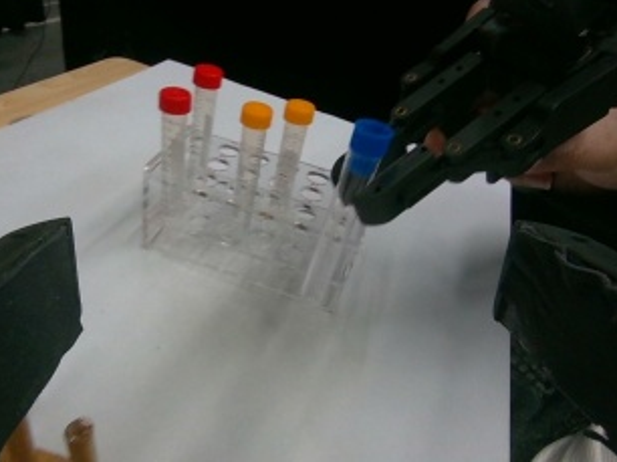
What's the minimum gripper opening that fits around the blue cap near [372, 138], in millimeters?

15 mm, roughly.

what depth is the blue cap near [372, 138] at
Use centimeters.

Looks like 17.9 cm.

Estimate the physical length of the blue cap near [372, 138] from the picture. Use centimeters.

Approximately 2.5 cm.

